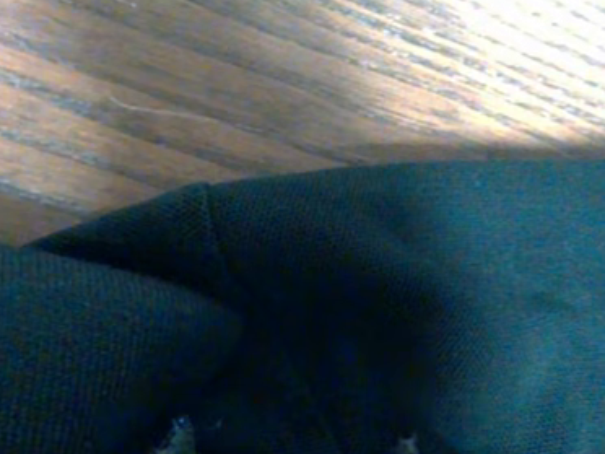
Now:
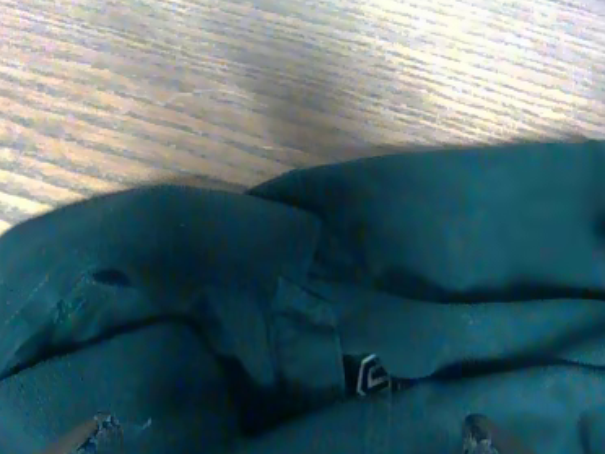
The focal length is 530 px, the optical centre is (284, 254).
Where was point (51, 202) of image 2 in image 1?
out of view
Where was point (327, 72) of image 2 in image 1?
out of view
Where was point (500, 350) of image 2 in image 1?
out of view
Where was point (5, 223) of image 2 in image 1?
out of view
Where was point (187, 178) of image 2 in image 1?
out of view
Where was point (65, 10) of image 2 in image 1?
out of view
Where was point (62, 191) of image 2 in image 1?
out of view
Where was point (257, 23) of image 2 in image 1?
out of view
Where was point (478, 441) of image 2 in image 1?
on the gripper
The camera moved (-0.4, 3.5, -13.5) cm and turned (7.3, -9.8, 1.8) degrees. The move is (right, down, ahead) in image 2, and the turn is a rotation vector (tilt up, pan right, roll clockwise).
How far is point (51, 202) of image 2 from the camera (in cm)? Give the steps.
Same point in image 1: out of view, so can't triangulate
Depth ~ 22.9 cm
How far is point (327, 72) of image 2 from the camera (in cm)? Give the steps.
Same point in image 1: out of view, so can't triangulate
Depth ~ 25.9 cm
